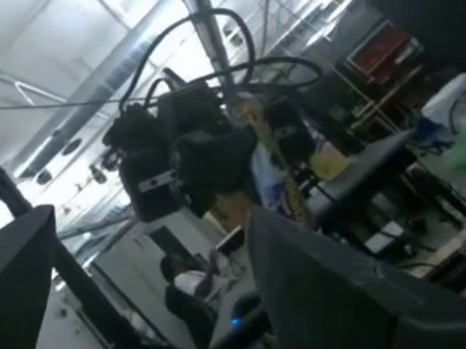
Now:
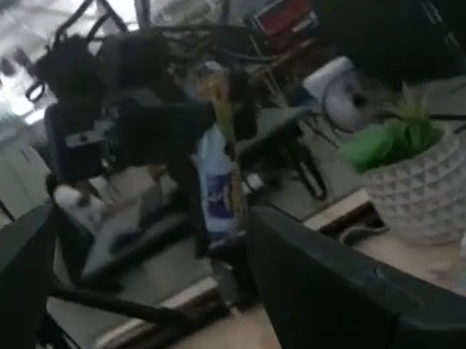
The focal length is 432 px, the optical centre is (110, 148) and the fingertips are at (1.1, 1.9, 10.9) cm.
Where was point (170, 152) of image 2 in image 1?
[230, 178]
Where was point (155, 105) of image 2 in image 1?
[207, 140]
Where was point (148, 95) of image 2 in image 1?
[201, 134]
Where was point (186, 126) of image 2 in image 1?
[237, 152]
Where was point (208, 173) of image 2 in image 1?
[263, 186]
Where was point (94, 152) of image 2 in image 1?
[166, 192]
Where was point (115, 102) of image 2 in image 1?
[175, 147]
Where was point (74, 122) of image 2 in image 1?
[144, 171]
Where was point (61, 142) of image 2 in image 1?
[135, 188]
